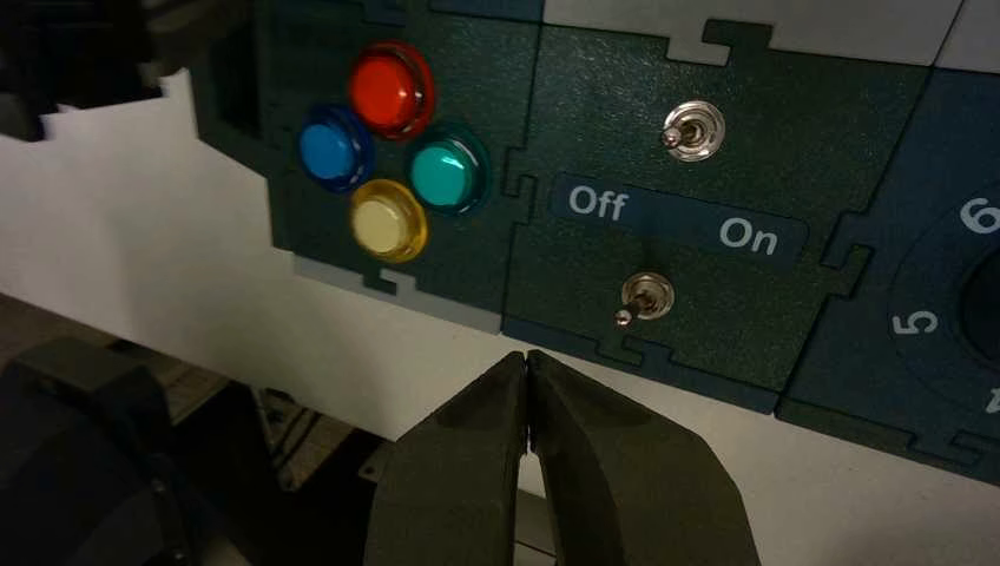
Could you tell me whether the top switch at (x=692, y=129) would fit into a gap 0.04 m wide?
Yes.
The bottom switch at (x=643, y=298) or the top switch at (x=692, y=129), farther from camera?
The bottom switch, it's more distant.
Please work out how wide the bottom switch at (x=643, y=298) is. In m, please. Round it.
0.02 m, roughly.
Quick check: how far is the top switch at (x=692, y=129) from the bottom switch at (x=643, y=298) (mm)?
About 55 mm apart.
